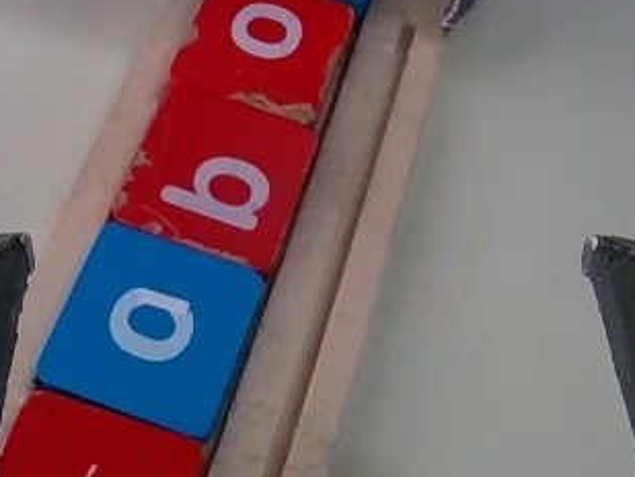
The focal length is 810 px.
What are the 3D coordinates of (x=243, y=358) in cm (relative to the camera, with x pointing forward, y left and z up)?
(13.7, 1.3, -2.0)

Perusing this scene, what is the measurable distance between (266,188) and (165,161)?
0.019 m

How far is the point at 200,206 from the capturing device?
144 millimetres

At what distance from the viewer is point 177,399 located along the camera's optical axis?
127 mm

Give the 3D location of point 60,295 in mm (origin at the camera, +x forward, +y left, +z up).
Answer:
(138, 45, -10)

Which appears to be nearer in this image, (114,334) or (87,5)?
(114,334)

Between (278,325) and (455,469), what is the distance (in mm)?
38

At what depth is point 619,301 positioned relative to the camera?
9.7 cm

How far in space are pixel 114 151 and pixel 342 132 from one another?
1.78 inches

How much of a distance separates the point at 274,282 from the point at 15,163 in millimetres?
58

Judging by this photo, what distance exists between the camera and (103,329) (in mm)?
131

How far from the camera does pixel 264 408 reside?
137 mm

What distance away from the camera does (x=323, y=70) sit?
0.529 ft

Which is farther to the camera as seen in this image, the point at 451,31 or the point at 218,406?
the point at 451,31

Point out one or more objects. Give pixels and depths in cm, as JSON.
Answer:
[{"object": "thin groove", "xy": [333, 280], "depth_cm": 15.1}, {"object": "letter blocks", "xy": [214, 192], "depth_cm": 14.6}]

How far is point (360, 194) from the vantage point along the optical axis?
0.522ft

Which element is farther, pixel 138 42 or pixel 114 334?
pixel 138 42

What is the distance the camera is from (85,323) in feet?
0.429
